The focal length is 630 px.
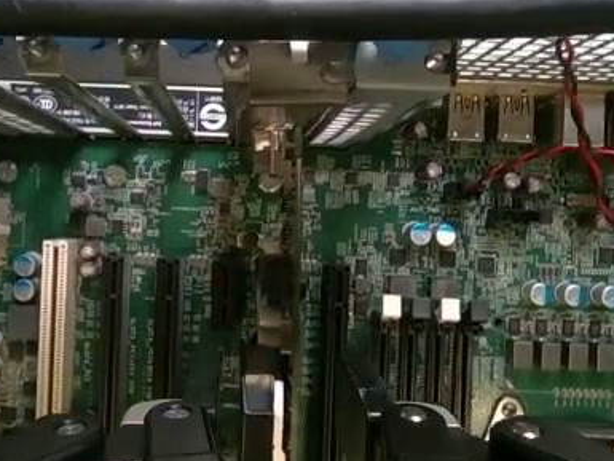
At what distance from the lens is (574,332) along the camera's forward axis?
0.819 feet

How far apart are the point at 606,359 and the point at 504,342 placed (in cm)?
3.6

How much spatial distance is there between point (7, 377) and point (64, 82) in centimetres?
14.2

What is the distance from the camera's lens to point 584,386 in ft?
0.822

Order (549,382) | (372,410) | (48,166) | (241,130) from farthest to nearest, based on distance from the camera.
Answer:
(549,382) > (48,166) > (241,130) > (372,410)

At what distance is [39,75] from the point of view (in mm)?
124

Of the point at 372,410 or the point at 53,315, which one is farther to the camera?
the point at 53,315

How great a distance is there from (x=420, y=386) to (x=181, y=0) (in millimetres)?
191

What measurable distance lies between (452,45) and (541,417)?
0.169 m

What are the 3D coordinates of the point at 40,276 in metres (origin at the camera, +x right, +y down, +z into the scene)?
(-0.100, 0.017, 0.226)

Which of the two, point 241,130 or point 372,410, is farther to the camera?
point 241,130

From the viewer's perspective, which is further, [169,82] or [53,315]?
[53,315]

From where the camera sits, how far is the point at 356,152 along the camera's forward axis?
24.1 centimetres

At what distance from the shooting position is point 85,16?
0.080 m

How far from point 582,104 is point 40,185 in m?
0.195

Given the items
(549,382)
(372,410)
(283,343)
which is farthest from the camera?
(549,382)

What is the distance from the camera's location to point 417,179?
24.3cm

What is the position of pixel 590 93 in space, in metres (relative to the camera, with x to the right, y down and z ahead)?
(0.094, -0.046, 0.220)

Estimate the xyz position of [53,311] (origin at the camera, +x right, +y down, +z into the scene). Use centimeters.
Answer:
(-9.1, 2.9, 21.7)

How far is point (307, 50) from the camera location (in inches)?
4.89

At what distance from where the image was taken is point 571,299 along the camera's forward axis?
0.242 m

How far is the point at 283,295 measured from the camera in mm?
175
